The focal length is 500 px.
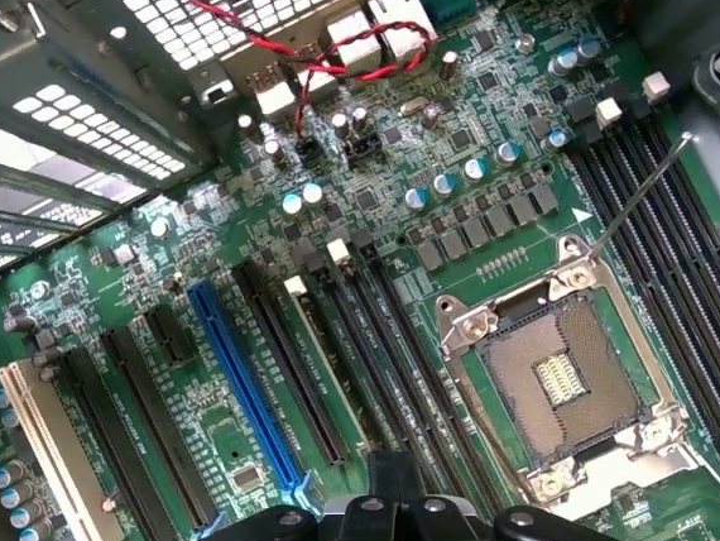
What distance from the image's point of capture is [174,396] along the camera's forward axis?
208mm

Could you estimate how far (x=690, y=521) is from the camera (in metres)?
0.201

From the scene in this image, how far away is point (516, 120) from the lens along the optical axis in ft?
0.681

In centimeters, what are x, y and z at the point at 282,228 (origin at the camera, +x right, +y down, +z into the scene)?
(-3.3, -1.8, 20.9)

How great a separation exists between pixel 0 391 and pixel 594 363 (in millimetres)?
245

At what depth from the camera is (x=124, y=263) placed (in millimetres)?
210

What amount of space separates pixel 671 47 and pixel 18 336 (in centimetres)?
29.2

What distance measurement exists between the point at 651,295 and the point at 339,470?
0.145 meters

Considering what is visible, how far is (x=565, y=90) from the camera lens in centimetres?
20.7

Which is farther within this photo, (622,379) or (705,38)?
(622,379)

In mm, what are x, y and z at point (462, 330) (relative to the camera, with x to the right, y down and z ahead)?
(41, 24, 199)

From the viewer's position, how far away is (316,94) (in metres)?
0.200

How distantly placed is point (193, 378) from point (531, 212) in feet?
0.508

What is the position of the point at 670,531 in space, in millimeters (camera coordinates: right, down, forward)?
(127, 107, 201)

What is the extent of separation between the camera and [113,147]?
15.5 cm

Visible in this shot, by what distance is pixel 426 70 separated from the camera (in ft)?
0.680

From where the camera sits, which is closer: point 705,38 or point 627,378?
point 705,38

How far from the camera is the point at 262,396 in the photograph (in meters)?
0.203

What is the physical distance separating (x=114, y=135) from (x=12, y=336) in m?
0.120

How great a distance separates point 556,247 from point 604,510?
11.0cm
